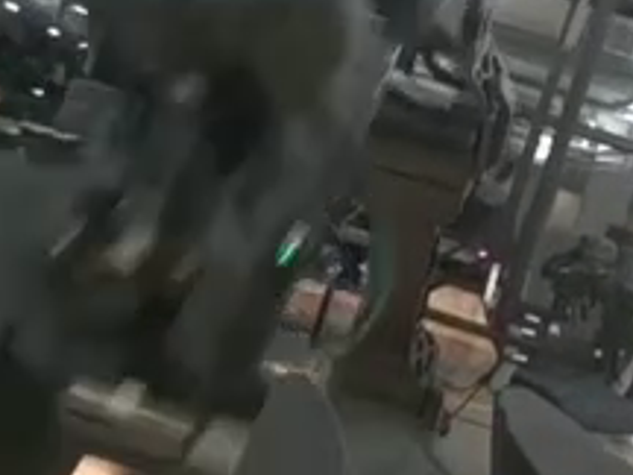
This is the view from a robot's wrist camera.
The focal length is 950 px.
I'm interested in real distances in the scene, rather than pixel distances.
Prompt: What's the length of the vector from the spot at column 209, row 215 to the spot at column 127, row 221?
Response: Looks like 2.6 cm.

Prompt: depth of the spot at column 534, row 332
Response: Estimated at 268.8 cm.

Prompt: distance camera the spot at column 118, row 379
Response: Depth: 24.2 cm.

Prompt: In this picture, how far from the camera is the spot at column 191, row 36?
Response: I'd say 20.6 cm.

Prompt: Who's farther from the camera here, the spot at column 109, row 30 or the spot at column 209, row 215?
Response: The spot at column 209, row 215 is more distant.

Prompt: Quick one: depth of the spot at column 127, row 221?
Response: Approximately 22.1 cm.

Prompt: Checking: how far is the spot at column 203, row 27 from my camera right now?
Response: About 20.4 cm.

